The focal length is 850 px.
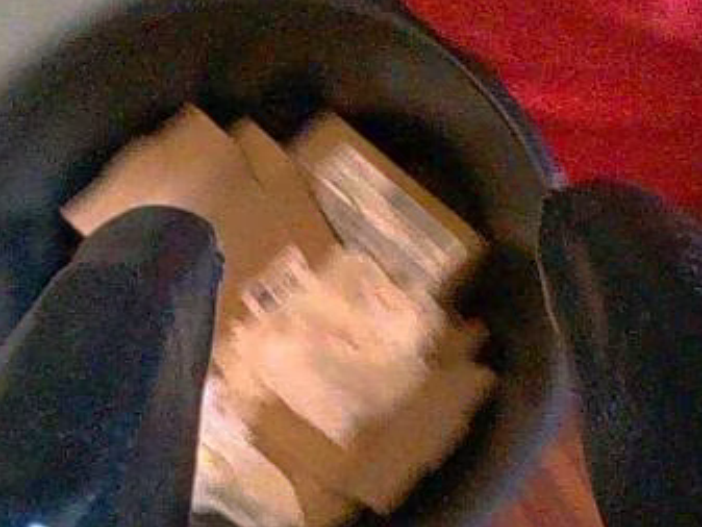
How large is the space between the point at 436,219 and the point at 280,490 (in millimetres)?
177

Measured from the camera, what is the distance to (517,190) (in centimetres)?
41.8

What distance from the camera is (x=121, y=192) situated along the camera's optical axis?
465 millimetres

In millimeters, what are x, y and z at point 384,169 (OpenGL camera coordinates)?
(20, 55, -502)

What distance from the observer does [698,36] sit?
329 millimetres

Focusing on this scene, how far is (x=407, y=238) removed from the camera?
491 millimetres

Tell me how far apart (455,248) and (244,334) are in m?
0.135

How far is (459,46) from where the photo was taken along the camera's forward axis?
0.371 m

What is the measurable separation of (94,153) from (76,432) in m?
0.424

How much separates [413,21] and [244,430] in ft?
0.804

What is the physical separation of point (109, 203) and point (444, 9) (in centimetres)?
21.6

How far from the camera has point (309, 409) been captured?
484mm

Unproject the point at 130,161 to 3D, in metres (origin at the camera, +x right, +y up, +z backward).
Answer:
(-0.121, 0.056, -0.468)

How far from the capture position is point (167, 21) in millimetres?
412

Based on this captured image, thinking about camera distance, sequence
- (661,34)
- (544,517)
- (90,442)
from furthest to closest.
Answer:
(544,517) → (661,34) → (90,442)

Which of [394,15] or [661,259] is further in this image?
[394,15]

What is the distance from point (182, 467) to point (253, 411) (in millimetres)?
417

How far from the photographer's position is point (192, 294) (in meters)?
0.083

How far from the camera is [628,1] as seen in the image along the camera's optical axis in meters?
0.302

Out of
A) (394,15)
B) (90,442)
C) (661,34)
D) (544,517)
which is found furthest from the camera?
(544,517)

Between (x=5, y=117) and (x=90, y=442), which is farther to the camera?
(x=5, y=117)

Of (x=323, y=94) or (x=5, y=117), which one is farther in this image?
(x=323, y=94)

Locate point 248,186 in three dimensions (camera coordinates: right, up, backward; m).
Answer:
(-0.061, 0.046, -0.506)
